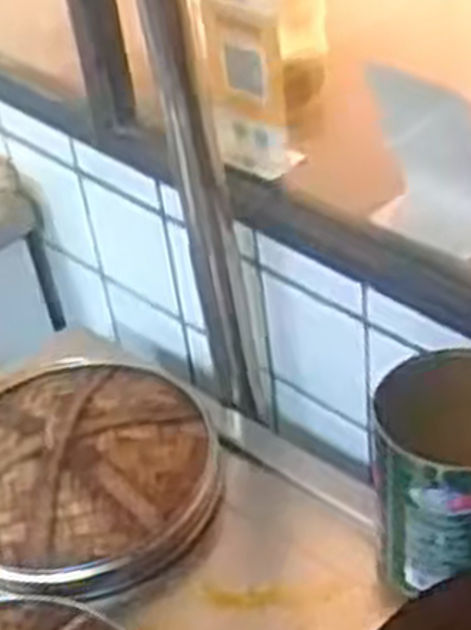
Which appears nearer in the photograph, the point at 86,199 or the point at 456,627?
the point at 456,627

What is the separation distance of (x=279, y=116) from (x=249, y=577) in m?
0.45

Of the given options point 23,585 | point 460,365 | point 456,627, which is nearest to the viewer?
point 456,627

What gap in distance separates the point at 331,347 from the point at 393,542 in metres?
0.26

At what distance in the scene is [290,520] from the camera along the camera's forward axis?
3.661 ft

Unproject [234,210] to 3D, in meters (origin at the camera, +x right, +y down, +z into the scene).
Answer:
(0.000, -0.099, 1.140)

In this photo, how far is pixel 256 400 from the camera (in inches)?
48.27

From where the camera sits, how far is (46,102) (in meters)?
1.35

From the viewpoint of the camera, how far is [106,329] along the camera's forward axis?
148.0 cm

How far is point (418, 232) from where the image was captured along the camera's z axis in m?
1.07

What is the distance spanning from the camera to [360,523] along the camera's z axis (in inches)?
43.66

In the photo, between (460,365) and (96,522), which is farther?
(96,522)

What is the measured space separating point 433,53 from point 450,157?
633 mm

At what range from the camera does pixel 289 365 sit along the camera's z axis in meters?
1.25

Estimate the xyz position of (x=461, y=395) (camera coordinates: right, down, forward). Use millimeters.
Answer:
(181, 63, 909)

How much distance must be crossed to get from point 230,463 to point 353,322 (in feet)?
0.67

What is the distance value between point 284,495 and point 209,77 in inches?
16.48

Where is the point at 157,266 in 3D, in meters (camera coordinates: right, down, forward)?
(-0.088, -0.054, 1.343)

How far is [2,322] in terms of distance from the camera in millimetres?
1474

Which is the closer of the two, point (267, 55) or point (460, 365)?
point (460, 365)

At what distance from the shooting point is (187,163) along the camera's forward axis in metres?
1.07

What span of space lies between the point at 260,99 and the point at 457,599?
0.57 metres

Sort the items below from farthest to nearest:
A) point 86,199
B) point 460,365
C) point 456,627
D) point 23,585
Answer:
1. point 86,199
2. point 23,585
3. point 460,365
4. point 456,627
